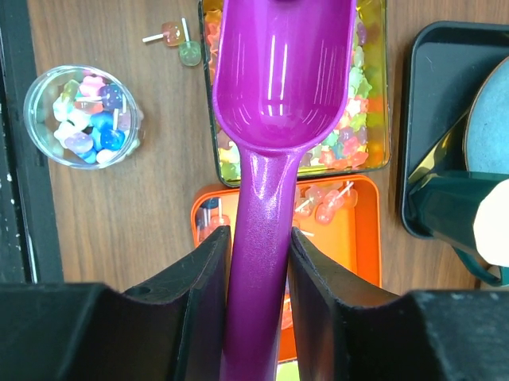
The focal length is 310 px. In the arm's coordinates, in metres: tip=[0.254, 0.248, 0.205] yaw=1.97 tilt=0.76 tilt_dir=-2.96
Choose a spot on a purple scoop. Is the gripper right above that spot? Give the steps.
Purple scoop: pixel (283, 88)
Spot straight below the gripper: (257, 233)
Gap right in the image: about 0.012 m
Gap up in the image: about 0.068 m
Image right, in the arm's axes = (cos(yaw), sin(yaw)) = (cos(1.97), sin(1.97)) = (-0.389, 0.921)
Image up, in the arm's axes = (-sin(yaw), cos(yaw)) = (-0.921, -0.389)
Move = gap right * image right + gap up * image up = 0.012 * (-0.389, 0.921) + 0.068 * (-0.921, -0.389) = (-0.067, -0.015) m
Target = tip + move = (0.254, 0.248) + (-0.067, -0.015) = (0.187, 0.233) m
Distance to move = sqrt((-0.067)^2 + (-0.015)^2) = 0.069 m
Lined up (within 0.02 m)? 0.069 >= 0.02, so no
